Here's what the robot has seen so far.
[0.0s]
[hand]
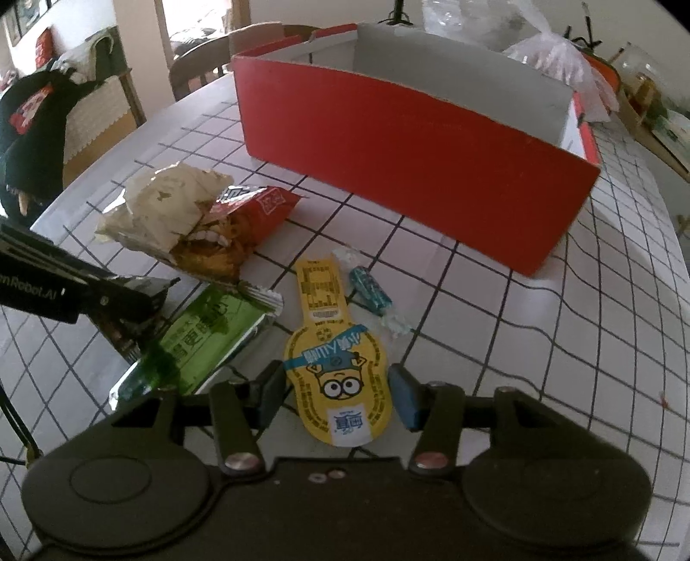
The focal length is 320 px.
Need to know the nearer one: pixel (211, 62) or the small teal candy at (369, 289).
the small teal candy at (369, 289)
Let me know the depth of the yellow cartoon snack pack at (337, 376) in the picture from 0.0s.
142 mm
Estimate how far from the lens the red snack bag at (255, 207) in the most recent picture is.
193 mm
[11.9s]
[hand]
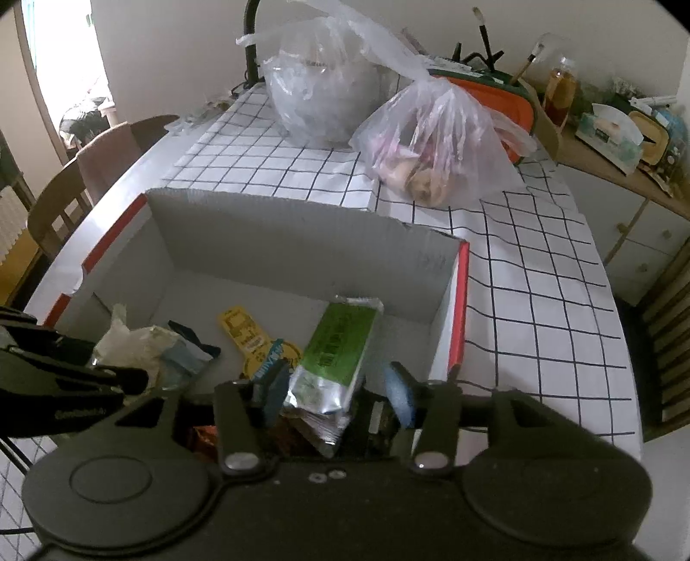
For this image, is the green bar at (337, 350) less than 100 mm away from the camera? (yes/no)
no
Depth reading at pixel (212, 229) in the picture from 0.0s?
171 mm
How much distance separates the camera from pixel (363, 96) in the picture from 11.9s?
406 mm
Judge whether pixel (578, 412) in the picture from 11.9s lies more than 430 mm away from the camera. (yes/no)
no
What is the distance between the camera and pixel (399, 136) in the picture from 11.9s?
345 mm
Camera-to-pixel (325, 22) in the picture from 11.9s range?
368 mm
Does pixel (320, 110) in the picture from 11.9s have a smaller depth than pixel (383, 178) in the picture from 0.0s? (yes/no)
no
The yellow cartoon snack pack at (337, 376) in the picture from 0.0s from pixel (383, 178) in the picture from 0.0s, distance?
148 mm
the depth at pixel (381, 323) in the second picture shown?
282 mm
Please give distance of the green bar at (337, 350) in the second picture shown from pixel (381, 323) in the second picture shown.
64 mm
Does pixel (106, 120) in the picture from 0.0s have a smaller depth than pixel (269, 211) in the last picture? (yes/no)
no
